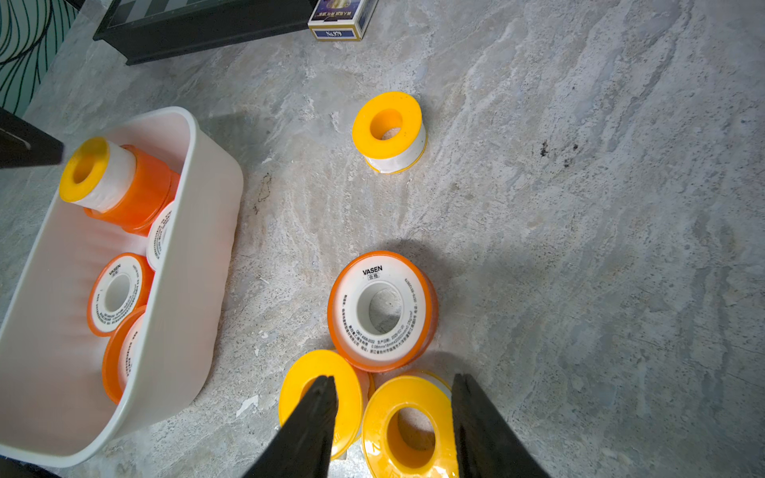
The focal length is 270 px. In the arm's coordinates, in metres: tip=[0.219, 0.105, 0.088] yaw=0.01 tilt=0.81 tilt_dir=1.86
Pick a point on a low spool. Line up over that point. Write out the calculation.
Low spool: at (320, 362)
Spot straight below the gripper: (425, 362)
Gap right in the picture: about -0.061 m
Gap up in the picture: about 0.000 m
Picture right, in the arm's axes = (cos(yaw), sin(yaw)) = (cos(0.01), sin(0.01)) = (1.000, 0.010)
Picture up, in the arm's axes = (-sin(yaw), cos(yaw)) = (-0.010, 1.000)
Move = gap right * picture right + gap up * picture up = -0.061 * (1.000, 0.010) + 0.000 * (-0.010, 1.000) = (-0.061, -0.001) m
Goal = tip + move = (0.219, 0.105) + (-0.061, -0.001) = (0.158, 0.104) m
Length of the move = sqrt((-0.061)^2 + (-0.001)^2) = 0.061 m
Lined up before the move (within 0.02 m)? 0.061 >= 0.02, so no
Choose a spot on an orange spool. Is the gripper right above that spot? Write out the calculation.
Orange spool: at (152, 188)
Spot straight below the gripper: (425, 362)
Gap right in the picture: about -0.232 m
Gap up in the picture: about 0.127 m
Picture right, in the arm's axes = (cos(yaw), sin(yaw)) = (cos(0.01), sin(0.01)) = (1.000, 0.010)
Picture up, in the arm's axes = (-sin(yaw), cos(yaw)) = (-0.010, 1.000)
Move = gap right * picture right + gap up * picture up = -0.232 * (1.000, 0.010) + 0.127 * (-0.010, 1.000) = (-0.233, 0.125) m
Goal = tip + move = (0.219, 0.105) + (-0.233, 0.125) = (-0.014, 0.230) m
Length of the move = sqrt((-0.233)^2 + 0.125^2) = 0.264 m
Lined up (within 0.02 m)? 0.264 >= 0.02, so no
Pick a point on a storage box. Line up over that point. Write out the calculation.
Storage box: at (338, 20)
Spot straight below the gripper: (425, 362)
Gap right in the picture: about -0.072 m
Gap up in the picture: about 0.287 m
Picture right, in the arm's axes = (cos(yaw), sin(yaw)) = (cos(0.01), sin(0.01)) = (1.000, 0.010)
Picture up, in the arm's axes = (-sin(yaw), cos(yaw)) = (-0.010, 1.000)
Move = gap right * picture right + gap up * picture up = -0.072 * (1.000, 0.010) + 0.287 * (-0.010, 1.000) = (-0.075, 0.286) m
Goal = tip + move = (0.219, 0.105) + (-0.075, 0.286) = (0.144, 0.391) m
Length of the move = sqrt((-0.075)^2 + 0.286^2) = 0.296 m
Lined up before the move (within 0.02 m)? 0.296 >= 0.02, so no
